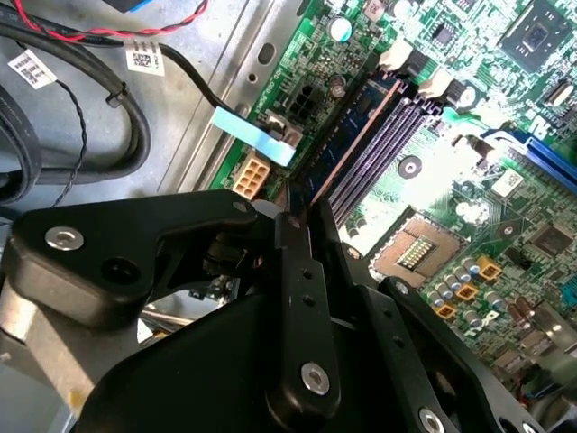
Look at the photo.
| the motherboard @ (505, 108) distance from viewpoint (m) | 0.16 |
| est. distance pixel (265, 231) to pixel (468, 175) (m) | 0.12 |
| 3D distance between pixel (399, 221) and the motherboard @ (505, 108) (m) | 0.07 |
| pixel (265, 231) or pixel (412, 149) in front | pixel (265, 231) |
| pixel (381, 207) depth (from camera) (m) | 0.19 |
